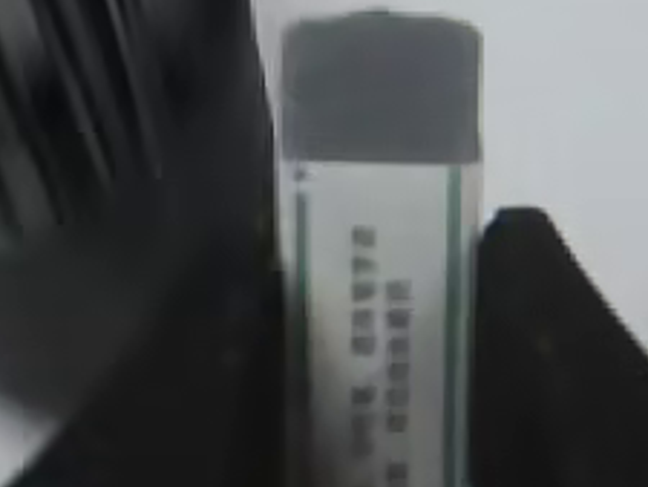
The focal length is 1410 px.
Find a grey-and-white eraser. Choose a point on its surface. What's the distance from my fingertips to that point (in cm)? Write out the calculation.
Where the fingertips would meet: at (384, 330), depth ~ 12.1 cm
Grey-and-white eraser: at (381, 344), depth ~ 10.6 cm
Ahead = object depth - fingertip depth = 10.6 - 12.1 = -1.5 cm
Right of the fingertips ~ 0.0 cm
Down from the fingertips ~ -0.2 cm
Straight-line distance = sqrt(ahead**2 + right**2 + down**2) = sqrt((-1.5)**2 + 0.0**2 + (-0.2)**2) = 1.5 cm
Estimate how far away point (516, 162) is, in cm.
27.9
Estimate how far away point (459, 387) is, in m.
0.106
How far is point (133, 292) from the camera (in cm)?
23.1
